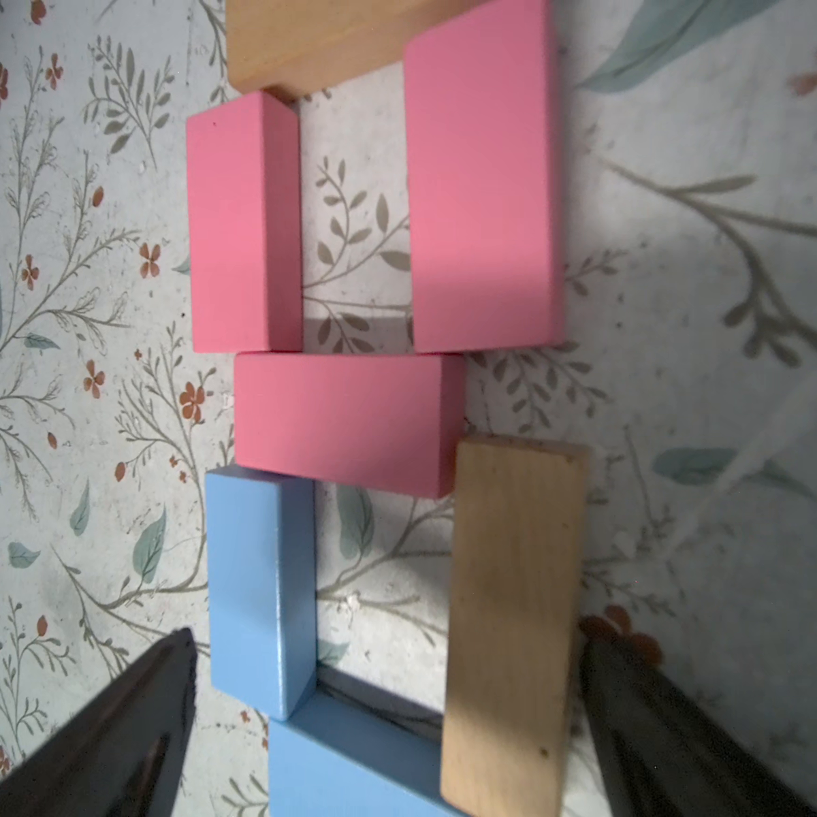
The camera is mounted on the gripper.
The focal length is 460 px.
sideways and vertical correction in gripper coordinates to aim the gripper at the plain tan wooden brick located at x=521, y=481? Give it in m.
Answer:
right by 0.024 metres, then up by 0.036 metres
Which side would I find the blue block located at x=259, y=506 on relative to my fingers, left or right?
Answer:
left
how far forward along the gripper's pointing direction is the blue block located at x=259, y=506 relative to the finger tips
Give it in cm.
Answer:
3.4 centimetres
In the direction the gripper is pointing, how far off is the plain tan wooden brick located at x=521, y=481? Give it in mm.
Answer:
10 millimetres
